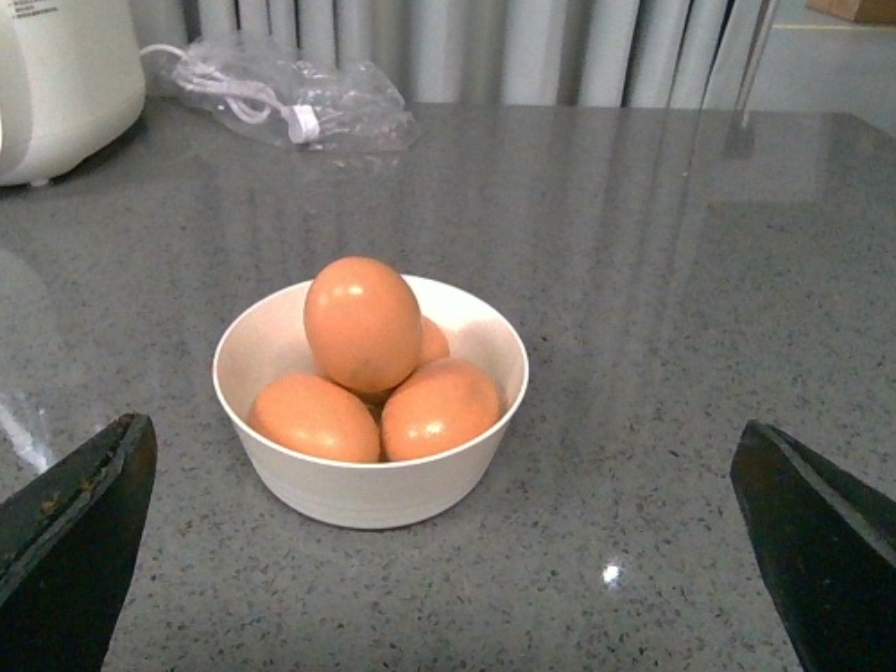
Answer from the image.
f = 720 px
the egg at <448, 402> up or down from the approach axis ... down
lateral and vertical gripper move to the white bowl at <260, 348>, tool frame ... 0.056 m to the left and 0.103 m down
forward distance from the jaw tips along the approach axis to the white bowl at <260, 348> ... 0.167 m
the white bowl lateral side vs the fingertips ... left
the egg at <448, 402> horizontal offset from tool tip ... 0.018 m to the right
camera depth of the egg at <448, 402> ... 0.256 m
